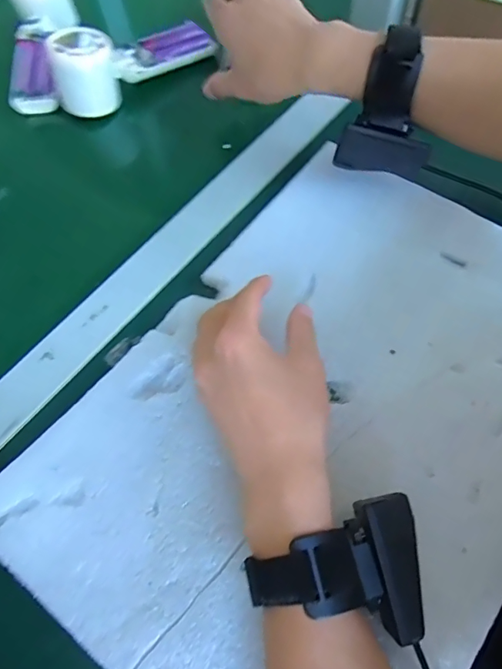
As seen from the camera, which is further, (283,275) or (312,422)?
(283,275)

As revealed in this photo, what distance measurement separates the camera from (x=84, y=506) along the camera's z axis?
27.7cm

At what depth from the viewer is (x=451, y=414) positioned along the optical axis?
29.5cm

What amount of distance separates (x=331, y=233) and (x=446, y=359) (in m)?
0.14

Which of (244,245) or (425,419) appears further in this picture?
(244,245)

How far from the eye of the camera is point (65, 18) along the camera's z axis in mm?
514

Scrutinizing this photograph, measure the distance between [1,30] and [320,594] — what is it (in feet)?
2.32

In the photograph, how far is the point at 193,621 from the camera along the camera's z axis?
24.6 cm

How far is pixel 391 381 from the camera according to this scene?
1.022ft

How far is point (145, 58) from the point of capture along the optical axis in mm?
464

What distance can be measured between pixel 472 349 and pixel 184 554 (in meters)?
0.24

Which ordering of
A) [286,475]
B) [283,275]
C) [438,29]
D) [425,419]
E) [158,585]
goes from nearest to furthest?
[286,475] < [158,585] < [425,419] < [283,275] < [438,29]

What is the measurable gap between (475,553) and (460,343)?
141 mm

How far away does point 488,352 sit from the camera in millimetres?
316

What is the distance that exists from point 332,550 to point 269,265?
0.22 m

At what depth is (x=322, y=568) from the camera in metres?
0.20

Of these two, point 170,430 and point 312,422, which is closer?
point 312,422

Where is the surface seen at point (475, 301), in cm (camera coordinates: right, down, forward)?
(16.7, -2.4, 33.7)

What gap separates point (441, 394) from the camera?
0.30 meters

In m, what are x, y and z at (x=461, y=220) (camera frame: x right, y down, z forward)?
(0.171, -0.092, 0.373)

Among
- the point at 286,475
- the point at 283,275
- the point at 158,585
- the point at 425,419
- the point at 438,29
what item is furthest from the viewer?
the point at 438,29

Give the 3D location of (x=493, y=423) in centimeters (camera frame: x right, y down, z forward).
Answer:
(15.8, 5.8, 28.8)

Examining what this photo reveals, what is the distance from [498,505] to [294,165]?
1.010 feet
